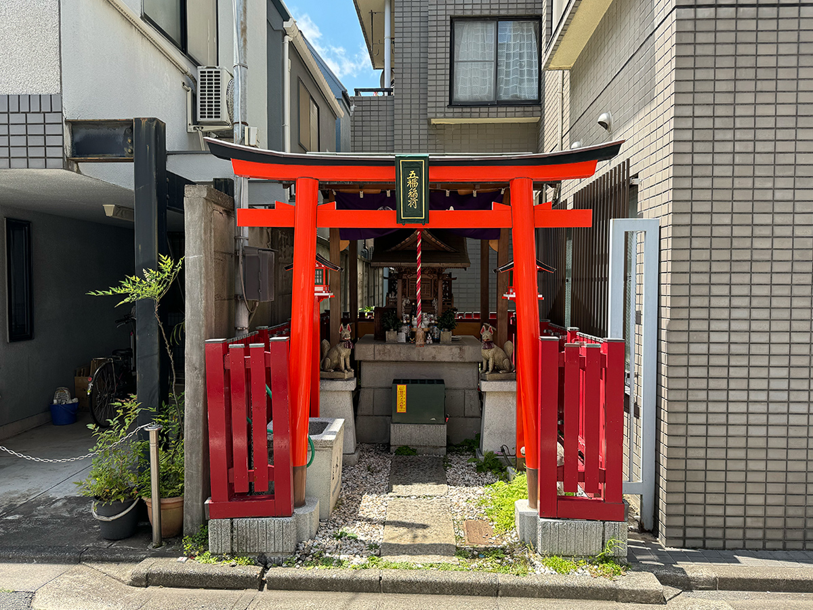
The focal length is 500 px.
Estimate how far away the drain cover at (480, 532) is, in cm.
547.3
